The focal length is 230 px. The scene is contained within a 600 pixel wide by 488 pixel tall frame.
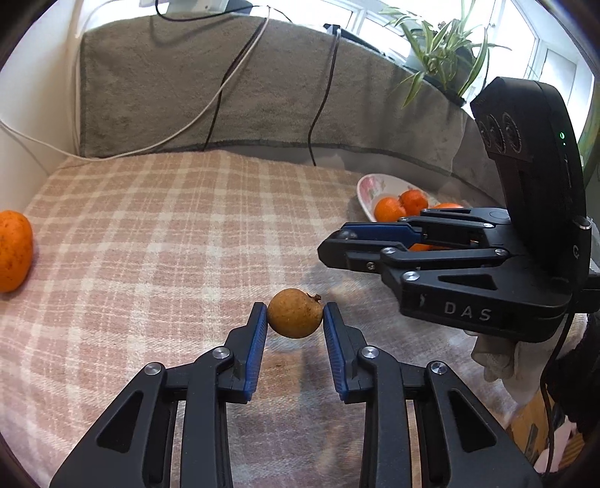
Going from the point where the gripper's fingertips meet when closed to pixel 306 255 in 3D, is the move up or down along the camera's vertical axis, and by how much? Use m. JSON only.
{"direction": "up", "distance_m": 0.030}

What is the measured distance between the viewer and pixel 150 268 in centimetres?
14.3

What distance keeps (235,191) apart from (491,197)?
2.360ft

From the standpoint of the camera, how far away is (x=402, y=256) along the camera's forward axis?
4.03 inches

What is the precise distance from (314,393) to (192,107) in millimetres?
326

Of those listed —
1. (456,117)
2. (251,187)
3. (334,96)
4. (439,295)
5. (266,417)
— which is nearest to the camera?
(439,295)

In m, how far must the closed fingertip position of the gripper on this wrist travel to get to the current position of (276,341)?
0.03

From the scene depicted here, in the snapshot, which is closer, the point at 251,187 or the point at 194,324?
the point at 194,324

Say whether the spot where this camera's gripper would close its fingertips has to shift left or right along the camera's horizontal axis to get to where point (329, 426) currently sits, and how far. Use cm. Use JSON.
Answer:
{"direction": "right", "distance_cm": 2.0}

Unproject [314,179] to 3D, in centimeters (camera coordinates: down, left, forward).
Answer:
(-9.0, -2.4, 28.9)

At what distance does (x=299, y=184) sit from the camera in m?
0.27

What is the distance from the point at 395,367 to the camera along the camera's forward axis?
6.7cm

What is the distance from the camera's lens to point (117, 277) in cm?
12.9

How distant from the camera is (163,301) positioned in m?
0.13

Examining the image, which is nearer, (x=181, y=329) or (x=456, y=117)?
(x=181, y=329)

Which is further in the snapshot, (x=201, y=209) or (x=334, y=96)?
(x=334, y=96)

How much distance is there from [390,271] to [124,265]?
0.18 metres

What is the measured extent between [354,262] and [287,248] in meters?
0.08

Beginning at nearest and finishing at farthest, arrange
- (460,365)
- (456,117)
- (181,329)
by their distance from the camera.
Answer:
(181,329) < (460,365) < (456,117)

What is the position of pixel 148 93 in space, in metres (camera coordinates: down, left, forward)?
(-0.198, 0.186, 0.197)

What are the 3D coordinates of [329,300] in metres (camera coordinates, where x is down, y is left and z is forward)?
(0.039, -0.026, 0.170)

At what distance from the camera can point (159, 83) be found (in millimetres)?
193

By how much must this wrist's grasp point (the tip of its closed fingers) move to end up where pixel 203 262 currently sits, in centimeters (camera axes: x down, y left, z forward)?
(-2.5, 6.8, 3.1)

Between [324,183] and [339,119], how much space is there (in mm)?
107

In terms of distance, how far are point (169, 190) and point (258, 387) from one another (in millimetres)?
197

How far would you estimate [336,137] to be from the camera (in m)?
0.32

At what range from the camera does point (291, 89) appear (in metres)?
0.25
